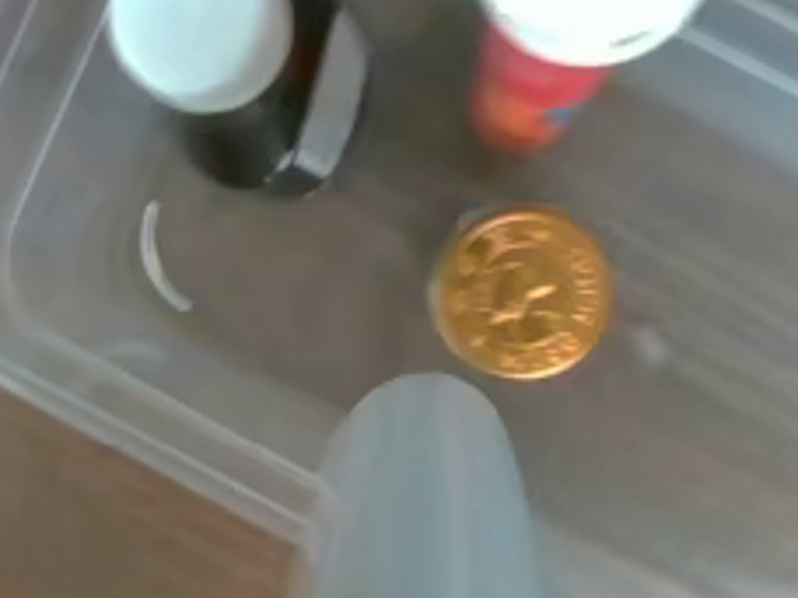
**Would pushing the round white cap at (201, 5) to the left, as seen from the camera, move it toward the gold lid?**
No.

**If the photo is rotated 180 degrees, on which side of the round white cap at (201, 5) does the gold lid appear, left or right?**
Left.

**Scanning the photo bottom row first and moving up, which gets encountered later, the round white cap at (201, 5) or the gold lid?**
The round white cap.

